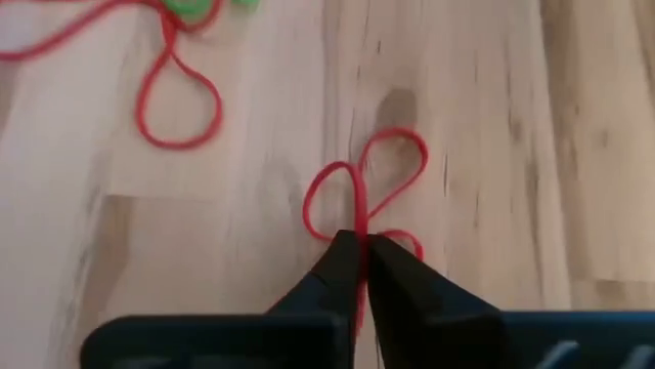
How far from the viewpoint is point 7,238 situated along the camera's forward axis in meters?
0.118

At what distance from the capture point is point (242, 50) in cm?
14.0

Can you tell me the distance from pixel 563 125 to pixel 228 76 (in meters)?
0.140

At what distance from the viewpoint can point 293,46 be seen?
141 millimetres

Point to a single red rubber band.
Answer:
(364, 185)

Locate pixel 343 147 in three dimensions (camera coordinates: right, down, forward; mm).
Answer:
(4, -15, 131)

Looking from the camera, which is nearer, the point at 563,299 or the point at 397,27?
the point at 563,299

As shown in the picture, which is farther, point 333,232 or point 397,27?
point 397,27

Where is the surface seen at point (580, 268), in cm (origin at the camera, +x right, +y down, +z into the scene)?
(9.2, 3.1, 12.2)

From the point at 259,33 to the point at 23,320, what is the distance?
136 millimetres

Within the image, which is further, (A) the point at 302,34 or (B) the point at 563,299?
(A) the point at 302,34

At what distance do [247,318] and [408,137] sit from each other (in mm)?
110

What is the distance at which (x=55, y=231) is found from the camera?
0.119 metres

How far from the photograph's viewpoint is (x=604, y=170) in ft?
0.434

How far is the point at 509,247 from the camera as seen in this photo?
4.84 inches

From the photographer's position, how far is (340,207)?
0.409ft

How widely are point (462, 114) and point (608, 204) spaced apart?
0.066 meters

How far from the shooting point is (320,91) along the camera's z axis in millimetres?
136
